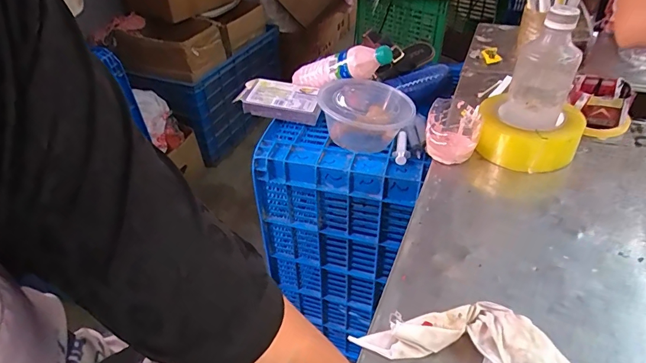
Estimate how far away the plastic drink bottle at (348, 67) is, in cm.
81.2
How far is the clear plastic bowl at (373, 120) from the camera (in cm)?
74.7
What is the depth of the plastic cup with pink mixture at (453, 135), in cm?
52.7
